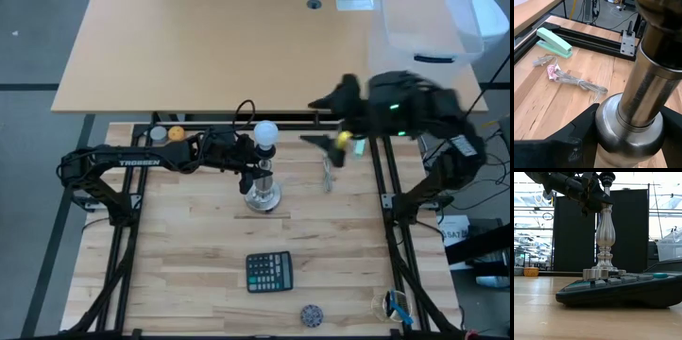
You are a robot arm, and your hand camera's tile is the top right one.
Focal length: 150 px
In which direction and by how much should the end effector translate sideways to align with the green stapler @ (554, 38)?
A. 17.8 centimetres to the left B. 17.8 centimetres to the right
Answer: A
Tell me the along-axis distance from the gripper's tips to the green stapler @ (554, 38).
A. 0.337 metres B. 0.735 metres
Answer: A
